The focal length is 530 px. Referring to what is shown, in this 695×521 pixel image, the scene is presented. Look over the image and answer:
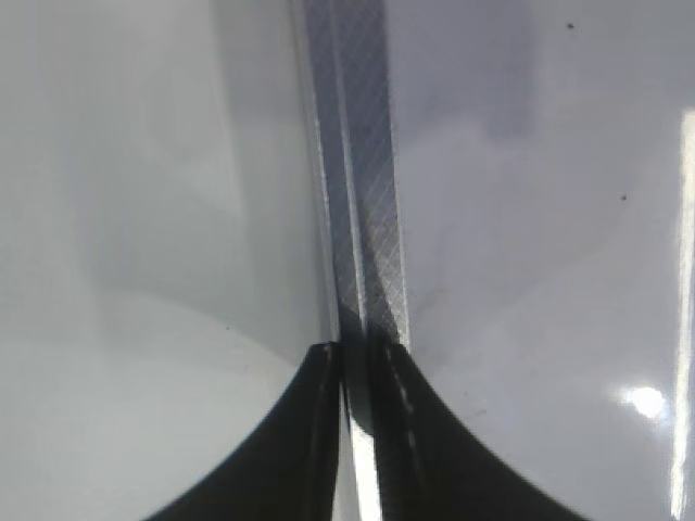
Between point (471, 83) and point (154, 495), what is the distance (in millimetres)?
118

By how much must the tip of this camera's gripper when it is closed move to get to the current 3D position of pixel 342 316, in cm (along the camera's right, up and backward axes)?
(-0.3, 1.6, 0.4)

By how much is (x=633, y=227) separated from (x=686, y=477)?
7.7 cm

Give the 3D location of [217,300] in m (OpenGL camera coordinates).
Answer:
(-0.029, -0.013, -0.118)

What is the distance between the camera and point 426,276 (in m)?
0.120

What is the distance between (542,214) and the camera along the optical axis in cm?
12.2

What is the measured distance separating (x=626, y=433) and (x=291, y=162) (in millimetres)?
112

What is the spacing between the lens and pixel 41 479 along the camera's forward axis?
121 millimetres

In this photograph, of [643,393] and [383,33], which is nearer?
[383,33]

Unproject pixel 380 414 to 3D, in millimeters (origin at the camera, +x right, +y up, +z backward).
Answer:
(6, -33, -102)

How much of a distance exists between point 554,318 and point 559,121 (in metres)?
0.046

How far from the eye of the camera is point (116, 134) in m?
0.106

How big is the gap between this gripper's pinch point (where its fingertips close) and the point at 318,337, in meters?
0.014

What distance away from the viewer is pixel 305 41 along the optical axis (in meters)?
0.104

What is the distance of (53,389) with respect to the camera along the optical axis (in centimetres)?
11.6

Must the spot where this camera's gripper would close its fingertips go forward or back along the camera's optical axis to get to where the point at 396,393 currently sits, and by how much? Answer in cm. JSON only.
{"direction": "back", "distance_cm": 2.7}

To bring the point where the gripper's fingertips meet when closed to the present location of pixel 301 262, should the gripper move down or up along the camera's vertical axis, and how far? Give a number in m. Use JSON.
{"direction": "up", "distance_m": 0.027}

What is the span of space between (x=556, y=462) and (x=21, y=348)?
0.426ft

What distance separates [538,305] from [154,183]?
0.091 m

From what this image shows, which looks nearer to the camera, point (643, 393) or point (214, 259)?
point (214, 259)

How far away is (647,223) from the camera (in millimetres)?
127

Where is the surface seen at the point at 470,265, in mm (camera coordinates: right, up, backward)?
(28, -5, -122)

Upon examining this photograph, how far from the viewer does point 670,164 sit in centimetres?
12.6

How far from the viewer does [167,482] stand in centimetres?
12.7
